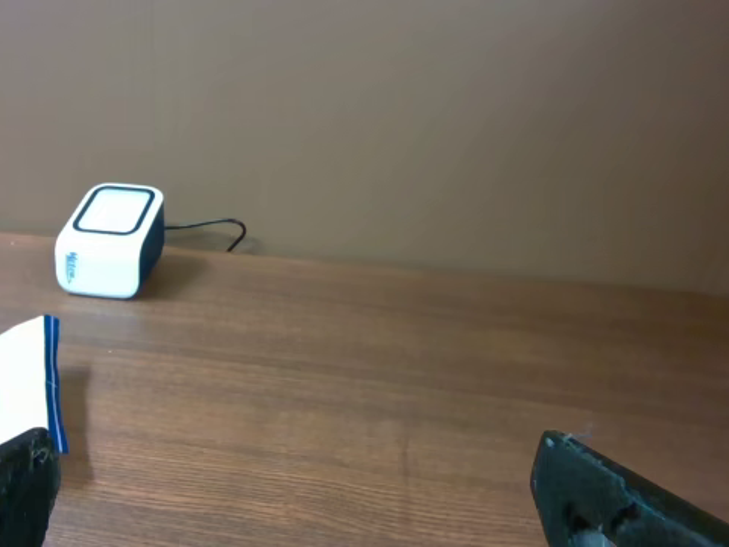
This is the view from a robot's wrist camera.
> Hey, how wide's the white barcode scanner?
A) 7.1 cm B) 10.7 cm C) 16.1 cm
B
